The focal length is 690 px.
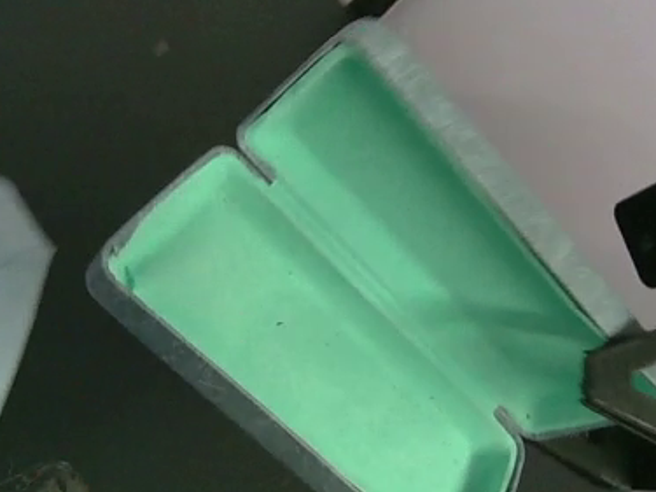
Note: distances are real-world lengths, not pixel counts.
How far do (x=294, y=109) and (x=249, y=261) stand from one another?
2.06 inches

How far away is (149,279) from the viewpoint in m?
0.204

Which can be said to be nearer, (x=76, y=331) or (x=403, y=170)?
(x=403, y=170)

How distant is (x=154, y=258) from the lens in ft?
0.685

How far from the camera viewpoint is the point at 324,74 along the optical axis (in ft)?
0.689

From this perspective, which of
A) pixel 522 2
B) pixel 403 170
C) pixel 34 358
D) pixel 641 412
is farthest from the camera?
pixel 522 2

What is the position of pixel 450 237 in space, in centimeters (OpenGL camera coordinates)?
(4.1, 0.3, -22.7)

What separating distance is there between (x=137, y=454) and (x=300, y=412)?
6.41 inches

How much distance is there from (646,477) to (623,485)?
0.035 ft

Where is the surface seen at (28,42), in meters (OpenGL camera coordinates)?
(-0.185, 0.126, -0.454)

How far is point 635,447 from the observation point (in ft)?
0.878

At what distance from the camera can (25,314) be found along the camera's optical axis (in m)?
0.349

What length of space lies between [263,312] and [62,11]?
35.0 cm

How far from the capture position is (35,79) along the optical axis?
440mm

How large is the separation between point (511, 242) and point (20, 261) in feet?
0.854

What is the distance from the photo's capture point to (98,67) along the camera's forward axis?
1.579 ft

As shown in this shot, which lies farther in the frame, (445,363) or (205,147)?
(205,147)

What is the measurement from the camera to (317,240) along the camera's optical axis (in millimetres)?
242

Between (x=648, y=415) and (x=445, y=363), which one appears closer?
(x=648, y=415)

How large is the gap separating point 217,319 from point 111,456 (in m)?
0.166

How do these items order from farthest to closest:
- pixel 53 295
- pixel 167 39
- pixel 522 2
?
pixel 522 2, pixel 167 39, pixel 53 295

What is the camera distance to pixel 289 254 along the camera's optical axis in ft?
0.796

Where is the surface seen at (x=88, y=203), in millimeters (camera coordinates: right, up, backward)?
(-137, 24, -416)
